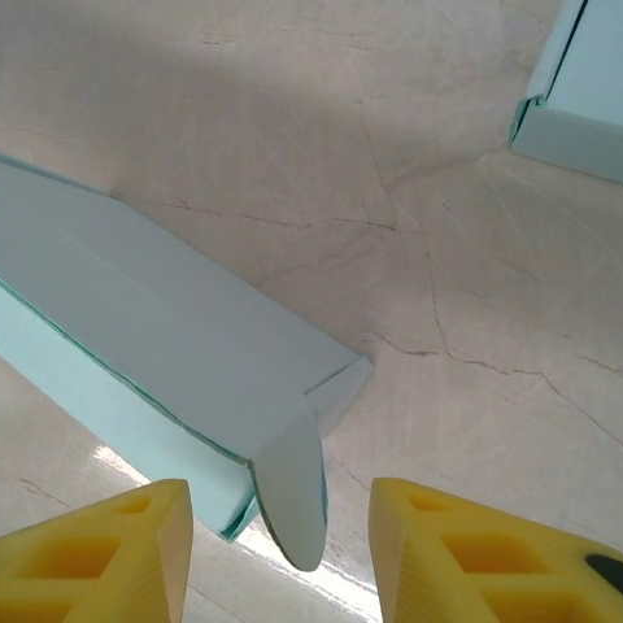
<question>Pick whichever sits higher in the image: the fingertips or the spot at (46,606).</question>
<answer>the fingertips</answer>
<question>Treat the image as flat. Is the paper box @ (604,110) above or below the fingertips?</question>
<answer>above</answer>
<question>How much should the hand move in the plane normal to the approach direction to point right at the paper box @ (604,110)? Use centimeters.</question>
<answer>10.4 cm to the right, then 5.9 cm up</answer>
